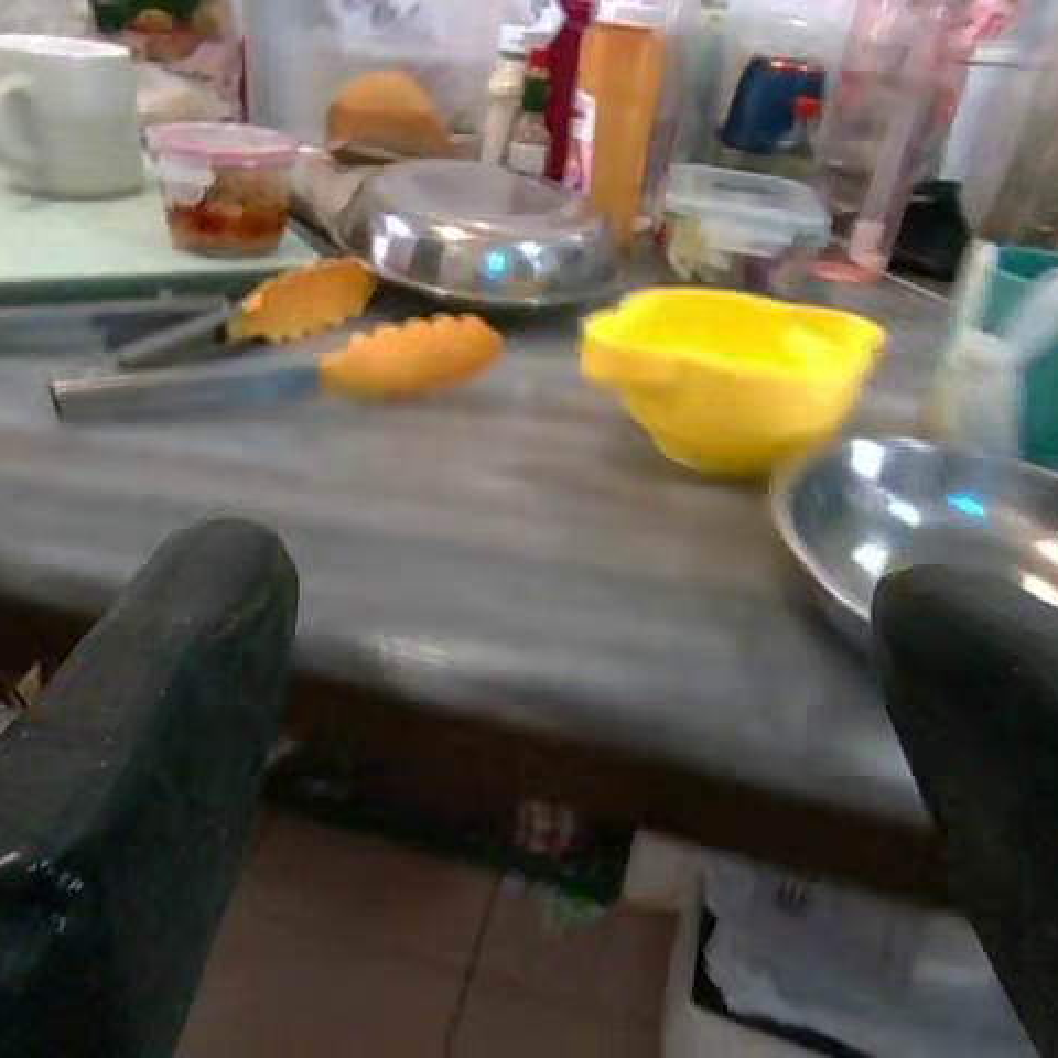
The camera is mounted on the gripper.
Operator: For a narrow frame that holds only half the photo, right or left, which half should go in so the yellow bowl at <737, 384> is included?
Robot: right
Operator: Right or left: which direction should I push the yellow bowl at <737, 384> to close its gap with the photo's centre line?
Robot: left
